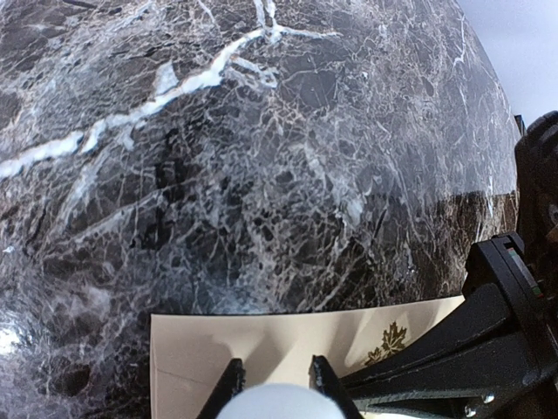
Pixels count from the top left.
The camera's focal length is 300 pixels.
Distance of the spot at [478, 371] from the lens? ~7.8 cm
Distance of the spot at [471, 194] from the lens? ~21.1 cm
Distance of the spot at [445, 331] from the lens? ~9.5 cm
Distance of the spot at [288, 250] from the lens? ~11.2 cm
